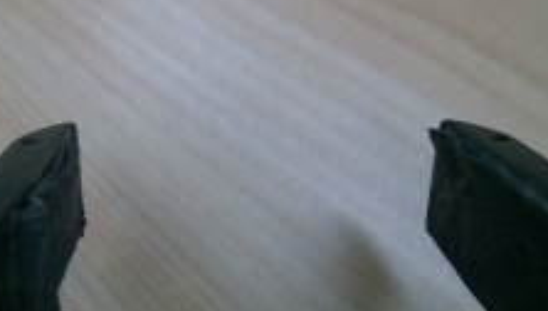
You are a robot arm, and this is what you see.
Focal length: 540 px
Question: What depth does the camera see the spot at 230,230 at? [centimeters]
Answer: 12.1

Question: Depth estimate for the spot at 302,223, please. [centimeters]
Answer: 12.5

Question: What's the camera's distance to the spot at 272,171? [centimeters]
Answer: 12.9

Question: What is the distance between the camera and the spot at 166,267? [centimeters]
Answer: 11.6

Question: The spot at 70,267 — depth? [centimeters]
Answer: 11.3

